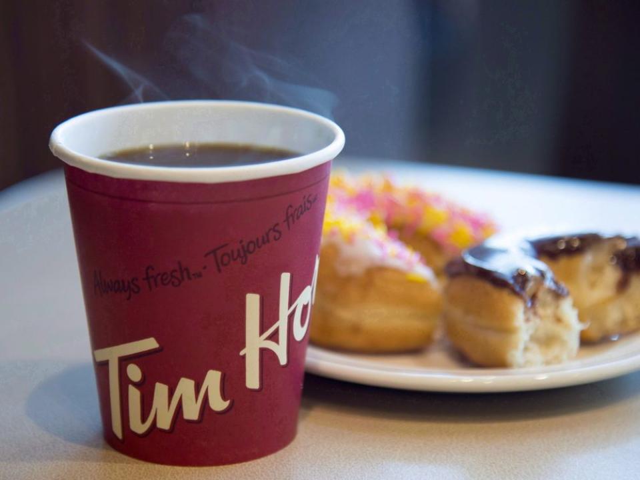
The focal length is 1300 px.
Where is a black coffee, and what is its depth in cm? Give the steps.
Location: (199, 155)
Edges: (101, 155), (298, 154)
Apparent size = √((298 - 101)² + (155 - 154)²) = 197 px
Real size ≈ 6.5 cm
Distance = focal length × real size / apparent size = 1300 × 6.5 / 197 = 42.9 cm
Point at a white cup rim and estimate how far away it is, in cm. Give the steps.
Location: (197, 172)
Edges: (51, 150), (343, 146)
Apparent size = √((343 - 51)² + (150 - 146)²) = 292 px
Real size ≈ 8.6 cm
Distance = focal length × real size / apparent size = 1300 × 8.6 / 292 = 38.3 cm
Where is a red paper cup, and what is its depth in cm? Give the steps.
Location: (197, 274)
Edges: (197, 103), (199, 463)
Apparent size = √((199 - 197)² + (463 - 103)²) = 360 px
Real size ≈ 11.1 cm
Distance = focal length × real size / apparent size = 1300 × 11.1 / 360 = 40.1 cm
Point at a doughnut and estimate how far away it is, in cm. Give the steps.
Location: (383, 265)
Edges: (351, 350), (413, 189)
Apparent size = √((413 - 351)² + (350 - 189)²) = 173 px
Real size ≈ 6.8 cm
Distance = focal length × real size / apparent size = 1300 × 6.8 / 173 = 51.1 cm
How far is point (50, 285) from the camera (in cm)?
55.9
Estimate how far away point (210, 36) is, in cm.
51.4
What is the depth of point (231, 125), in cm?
44.4
